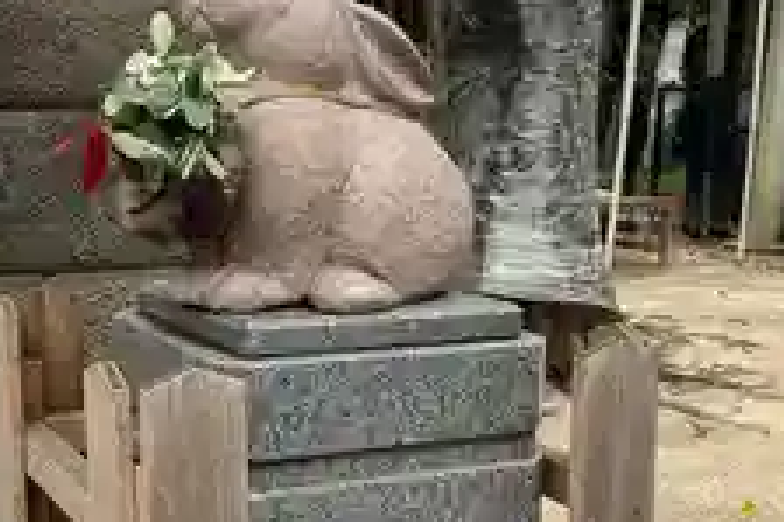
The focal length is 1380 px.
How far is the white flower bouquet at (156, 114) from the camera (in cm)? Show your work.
Edge pixels: (216, 43), (130, 227)
True span: about 25.9 cm
Apparent span = sqrt((216 - 130)^2 + (227 - 43)^2) = 203 px
Depth = focal length * true span / apparent span = 1380 * 25.9 / 203 = 176.1 cm
